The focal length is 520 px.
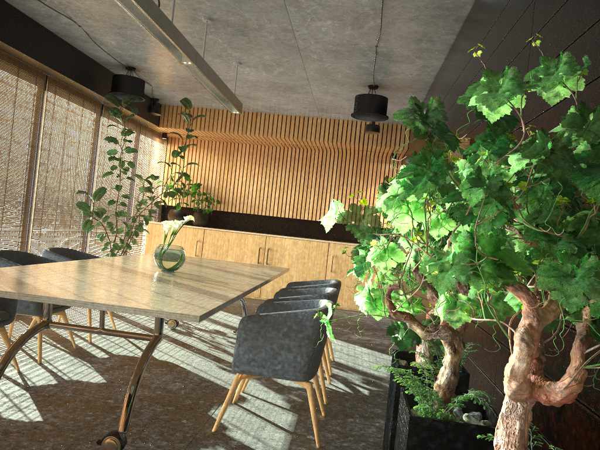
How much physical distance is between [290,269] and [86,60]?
16.6 feet

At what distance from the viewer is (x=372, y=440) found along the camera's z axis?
12.3 feet

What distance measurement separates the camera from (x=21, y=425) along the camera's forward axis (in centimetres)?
336

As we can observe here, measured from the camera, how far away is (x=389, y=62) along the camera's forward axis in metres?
6.08

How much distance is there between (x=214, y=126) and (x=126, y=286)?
6451mm

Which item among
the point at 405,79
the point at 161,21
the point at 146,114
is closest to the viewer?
the point at 161,21

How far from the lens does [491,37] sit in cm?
354

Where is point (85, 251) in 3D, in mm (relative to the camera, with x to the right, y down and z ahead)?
(-3345, 416, 8117)

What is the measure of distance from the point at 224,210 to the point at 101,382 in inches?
260

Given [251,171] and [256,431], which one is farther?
[251,171]

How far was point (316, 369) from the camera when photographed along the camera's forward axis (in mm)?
3655

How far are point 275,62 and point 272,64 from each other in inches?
3.5

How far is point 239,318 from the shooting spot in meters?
7.88

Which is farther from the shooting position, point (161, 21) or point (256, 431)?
point (161, 21)

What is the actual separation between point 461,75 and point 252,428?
3.40 meters

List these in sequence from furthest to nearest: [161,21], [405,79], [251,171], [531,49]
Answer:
[251,171]
[405,79]
[161,21]
[531,49]

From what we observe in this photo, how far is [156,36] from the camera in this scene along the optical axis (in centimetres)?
422

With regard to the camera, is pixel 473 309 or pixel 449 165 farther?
pixel 473 309

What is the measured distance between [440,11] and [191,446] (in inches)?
159

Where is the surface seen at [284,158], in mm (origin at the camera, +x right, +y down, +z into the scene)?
(-318, -1364, 10658)

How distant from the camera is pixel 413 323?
1833 mm

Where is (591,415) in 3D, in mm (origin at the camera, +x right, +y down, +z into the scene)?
(901, 590, 1606)

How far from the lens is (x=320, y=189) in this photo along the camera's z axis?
34.7ft
